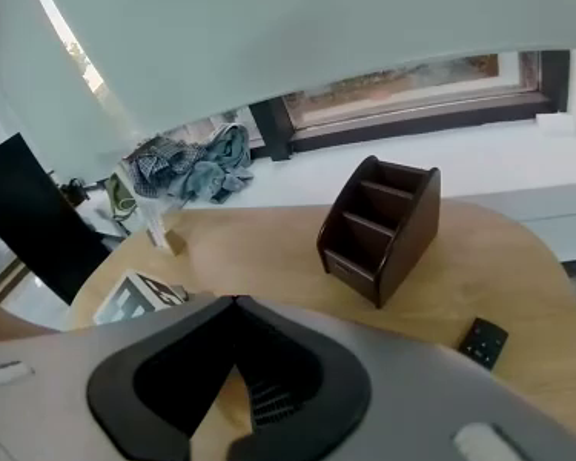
quick q: pixel (x=198, y=19) under 29 centimetres from the cam? Return a boolean.
Answer: False
quick q: pixel (x=387, y=197) under 14 centimetres from the cam? Return a boolean.
Answer: False
quick q: pixel (x=175, y=131) under 180 centimetres from the cam? Return a boolean.
Answer: True
quick q: pixel (x=244, y=202) under 200 centimetres from the cam? Return a boolean.
Answer: True
quick q: pixel (x=218, y=206) under 120 centimetres from the cam? Return a boolean.
Answer: True
quick q: pixel (x=220, y=243) under 100 centimetres from the cam? Return a boolean.
Answer: True
